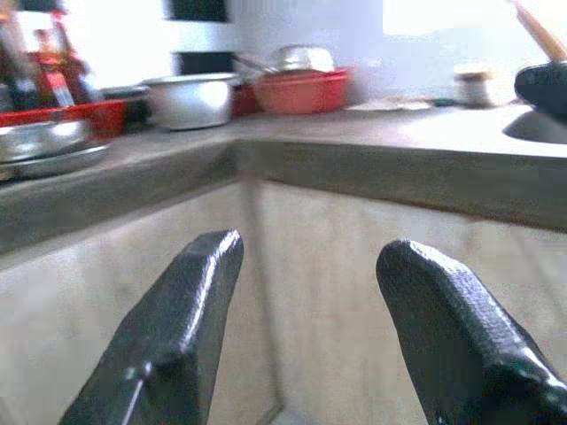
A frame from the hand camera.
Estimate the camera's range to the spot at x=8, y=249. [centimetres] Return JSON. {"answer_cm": 44.4}
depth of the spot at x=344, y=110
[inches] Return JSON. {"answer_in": 37.6}
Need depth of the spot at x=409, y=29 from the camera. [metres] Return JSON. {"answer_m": 0.934}
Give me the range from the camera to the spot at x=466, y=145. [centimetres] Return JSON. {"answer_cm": 45.4}
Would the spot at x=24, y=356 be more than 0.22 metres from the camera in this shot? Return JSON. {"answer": true}
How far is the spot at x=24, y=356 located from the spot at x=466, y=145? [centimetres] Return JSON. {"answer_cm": 64.6}
